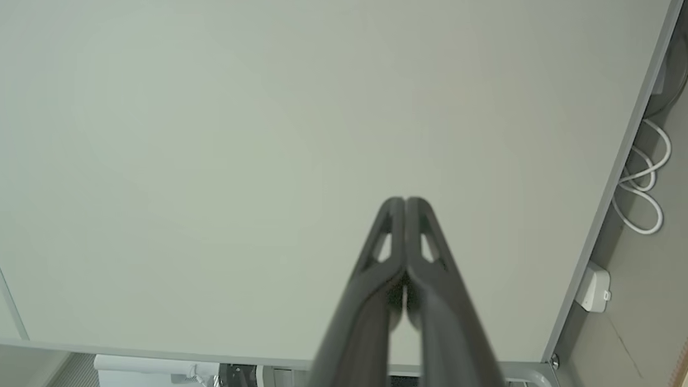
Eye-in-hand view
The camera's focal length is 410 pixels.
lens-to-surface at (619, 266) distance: 73 centimetres.
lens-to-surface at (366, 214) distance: 74 centimetres.
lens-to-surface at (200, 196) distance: 76 centimetres.
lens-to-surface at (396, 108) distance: 65 centimetres.
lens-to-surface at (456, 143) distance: 67 centimetres.
